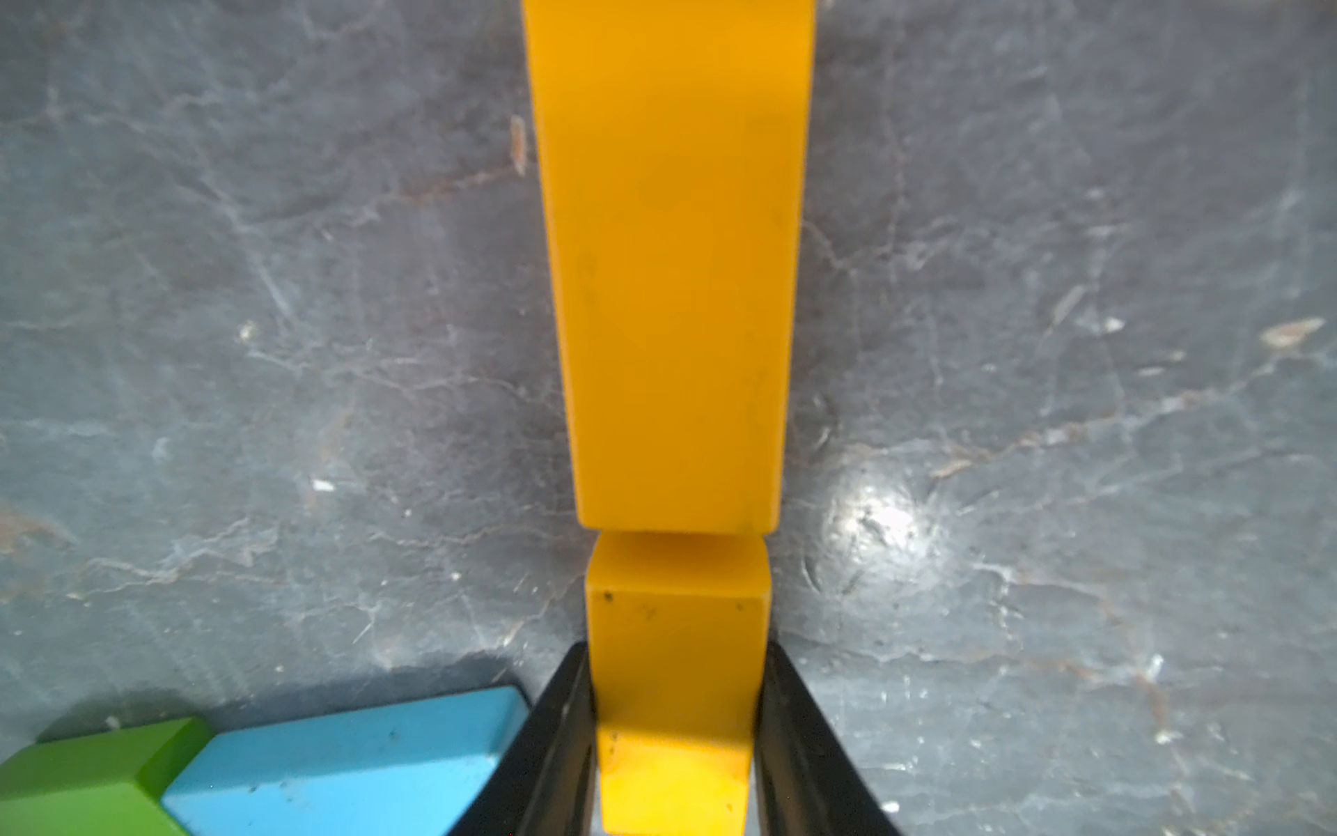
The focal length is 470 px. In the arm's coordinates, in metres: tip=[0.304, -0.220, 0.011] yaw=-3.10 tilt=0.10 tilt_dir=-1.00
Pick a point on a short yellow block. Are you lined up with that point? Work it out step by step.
Short yellow block: pixel (677, 653)
Spot straight below the gripper: (674, 669)
Error right in the image ≈ 0.001 m
Error up in the image ≈ 0.018 m
Image right, in the arm's axes = (cos(yaw), sin(yaw)) = (cos(-3.10), sin(-3.10)) = (-0.999, -0.042)
Image up, in the arm's axes = (-sin(yaw), cos(yaw)) = (0.042, -0.999)
Move = error right × image right + error up × image up = 0.001 × (-0.999, -0.042) + 0.018 × (0.042, -0.999) = (0.000, -0.018) m
New position = tip + move = (0.304, -0.220) + (0.000, -0.018) = (0.304, -0.238) m
Length of the move = √(0.000² + (-0.018)²) = 0.018 m
Lined up (within 0.02 m)? 0.018 < 0.02, so yes
